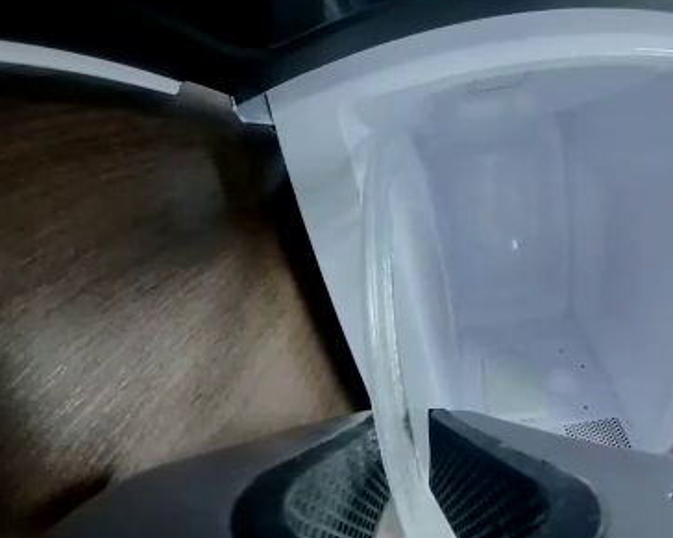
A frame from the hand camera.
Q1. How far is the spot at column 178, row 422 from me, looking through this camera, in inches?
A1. About 3.2 in from the camera.

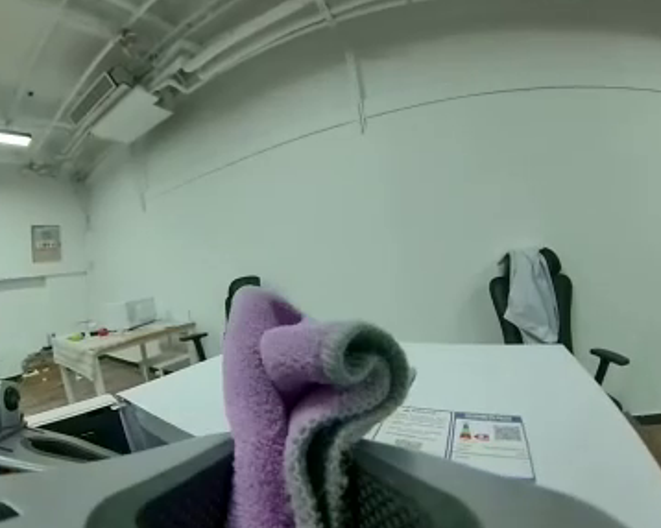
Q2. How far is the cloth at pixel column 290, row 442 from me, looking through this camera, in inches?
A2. About 2.8 in from the camera.

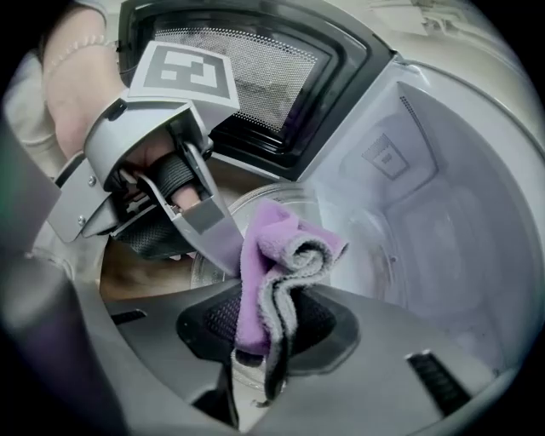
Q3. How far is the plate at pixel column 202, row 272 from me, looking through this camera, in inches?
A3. About 4.3 in from the camera.

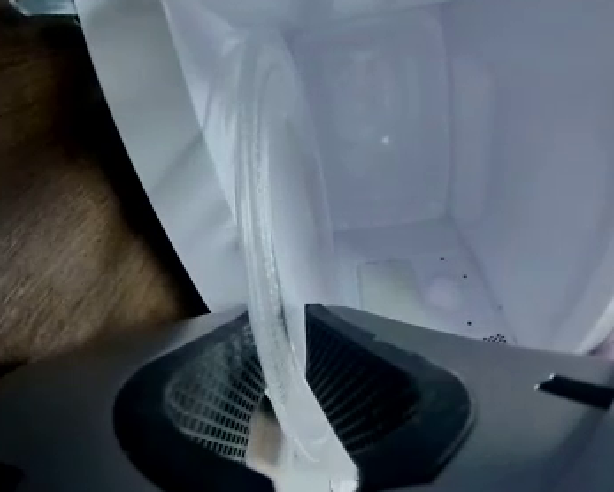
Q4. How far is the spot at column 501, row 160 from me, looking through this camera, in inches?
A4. About 9.1 in from the camera.

